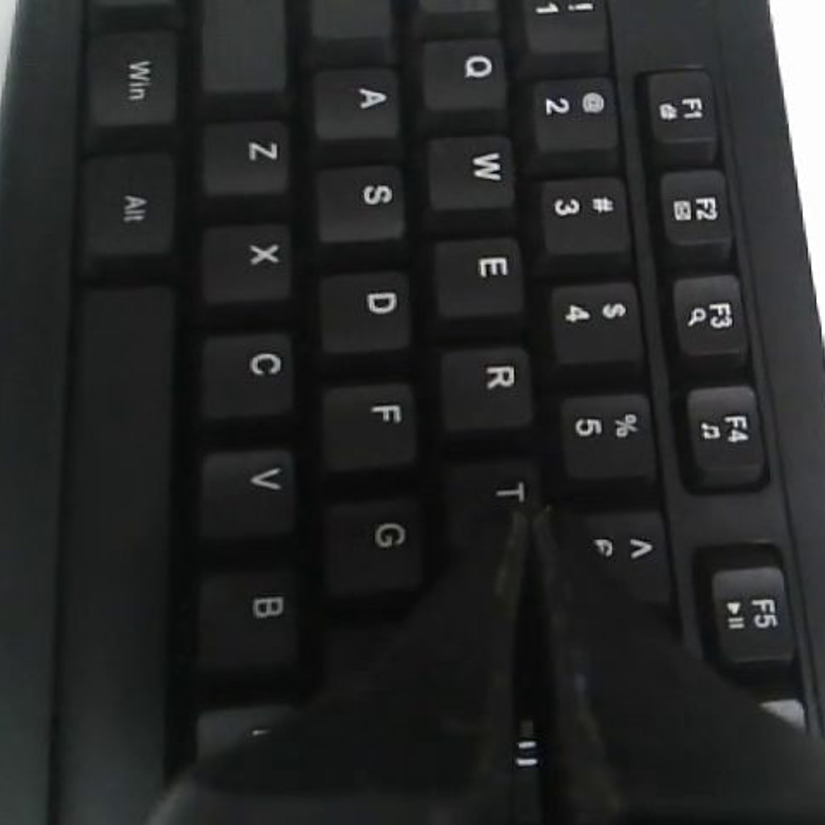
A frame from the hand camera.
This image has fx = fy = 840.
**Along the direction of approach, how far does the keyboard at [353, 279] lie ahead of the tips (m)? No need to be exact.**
About 0.04 m

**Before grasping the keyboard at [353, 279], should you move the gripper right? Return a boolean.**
False

